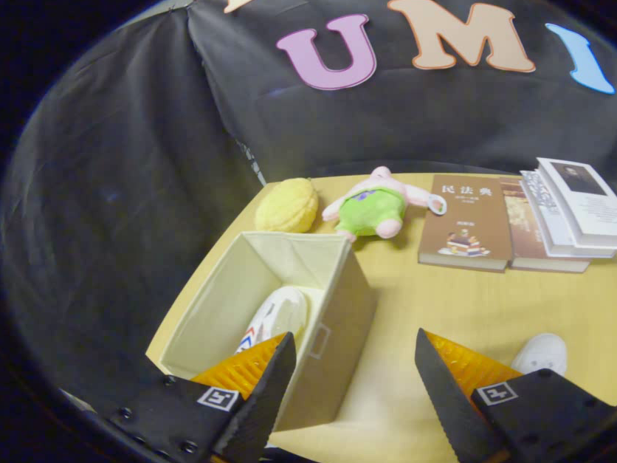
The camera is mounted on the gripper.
the open cream fabric storage box located at (338, 317) camera depth = 263 mm.
distance from camera to the yellow plush ball located at (286, 205) = 576 mm.
Euclidean distance the surface at (542, 254) to the white shoe located at (279, 314) = 467 mm.
depth to the surface at (405, 123) = 625 mm.
nearer to lens (the white shoe located at (279, 314) / the table located at (471, 302)) = The table.
the surface at (462, 145) camera depth = 581 mm.
the surface at (311, 391) z-depth = 203 mm.
camera range to the surface at (542, 254) = 260 mm.
